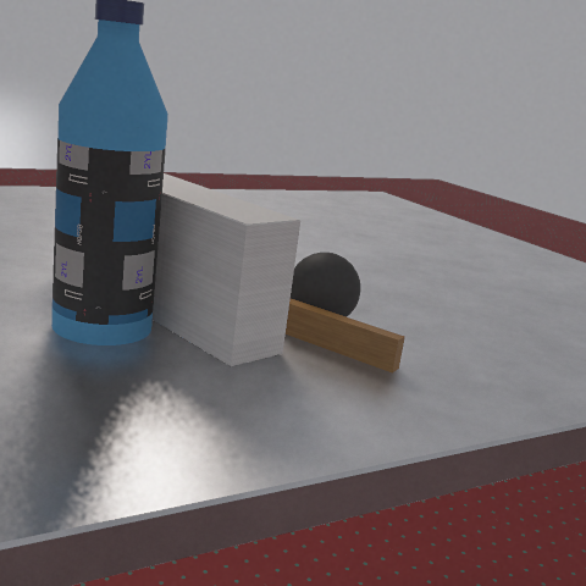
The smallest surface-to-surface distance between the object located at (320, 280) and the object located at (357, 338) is 0.005 metres.
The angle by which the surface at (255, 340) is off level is 90°.
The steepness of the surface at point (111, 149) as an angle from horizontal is 89°.
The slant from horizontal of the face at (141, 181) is 90°.
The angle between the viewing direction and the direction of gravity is 72°.
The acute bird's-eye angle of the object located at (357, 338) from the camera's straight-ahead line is 59°.
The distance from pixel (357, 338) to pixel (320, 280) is 0.058 metres.
